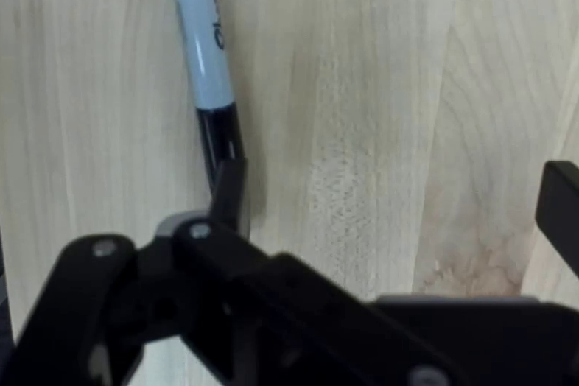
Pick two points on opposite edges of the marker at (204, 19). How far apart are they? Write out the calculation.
Actual size ≈ 1.2 cm
Edges: (180, 24), (219, 16)
Size in the image = sqrt((219 - 180)^2 + (24 - 16)^2) = 40 px
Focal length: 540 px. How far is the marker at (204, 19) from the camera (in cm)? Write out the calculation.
Distance = focal length * actual size / size in the image = 540 * 1.2 / 40 = 16.2 cm
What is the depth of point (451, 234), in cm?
20.4
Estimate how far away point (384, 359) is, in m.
0.07
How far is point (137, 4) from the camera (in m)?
0.17
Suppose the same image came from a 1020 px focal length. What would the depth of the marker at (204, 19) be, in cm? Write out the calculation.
Distance = focal length * actual size / size in the image = 1020 * 1.2 / 40 = 30.6 cm
